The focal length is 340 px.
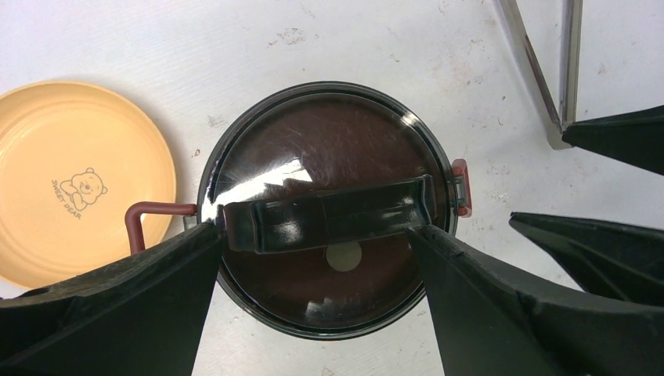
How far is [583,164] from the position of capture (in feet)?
1.317

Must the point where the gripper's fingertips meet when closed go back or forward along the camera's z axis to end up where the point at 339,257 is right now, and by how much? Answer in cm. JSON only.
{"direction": "forward", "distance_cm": 4.7}

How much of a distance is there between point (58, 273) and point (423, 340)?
386mm

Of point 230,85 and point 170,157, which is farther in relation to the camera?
point 230,85

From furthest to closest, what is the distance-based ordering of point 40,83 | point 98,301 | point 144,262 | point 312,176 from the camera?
point 40,83 > point 312,176 > point 144,262 > point 98,301

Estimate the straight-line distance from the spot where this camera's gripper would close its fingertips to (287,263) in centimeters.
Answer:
5.1

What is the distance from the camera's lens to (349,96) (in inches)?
7.36

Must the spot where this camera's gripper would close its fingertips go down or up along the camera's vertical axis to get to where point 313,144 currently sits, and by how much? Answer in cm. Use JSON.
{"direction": "up", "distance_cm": 4.2}

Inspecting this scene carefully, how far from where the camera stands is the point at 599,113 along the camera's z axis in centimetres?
40.3

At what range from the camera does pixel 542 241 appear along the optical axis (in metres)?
0.193

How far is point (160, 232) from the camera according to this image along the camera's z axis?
33.3cm

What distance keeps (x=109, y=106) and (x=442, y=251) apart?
0.348 m

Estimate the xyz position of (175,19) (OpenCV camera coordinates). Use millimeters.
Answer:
(-160, -180, 349)

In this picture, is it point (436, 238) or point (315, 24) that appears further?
point (315, 24)

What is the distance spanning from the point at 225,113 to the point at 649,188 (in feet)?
1.677

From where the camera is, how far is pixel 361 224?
0.152 m

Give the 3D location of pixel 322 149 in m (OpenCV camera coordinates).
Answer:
(-0.004, -0.023, 0.181)

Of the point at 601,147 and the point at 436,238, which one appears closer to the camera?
the point at 436,238

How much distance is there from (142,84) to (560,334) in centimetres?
39.4

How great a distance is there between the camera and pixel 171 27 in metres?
0.348

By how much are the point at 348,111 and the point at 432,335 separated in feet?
0.996

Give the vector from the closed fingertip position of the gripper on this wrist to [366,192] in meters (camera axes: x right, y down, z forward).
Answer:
(0.021, -0.017, 0.006)

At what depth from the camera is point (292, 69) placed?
0.363 m

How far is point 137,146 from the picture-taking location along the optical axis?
340 millimetres

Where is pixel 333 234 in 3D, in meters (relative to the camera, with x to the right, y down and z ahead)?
(0.001, 0.019, 0.149)

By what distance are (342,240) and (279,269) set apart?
0.057 meters

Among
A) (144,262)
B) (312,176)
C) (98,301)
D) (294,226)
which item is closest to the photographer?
(98,301)
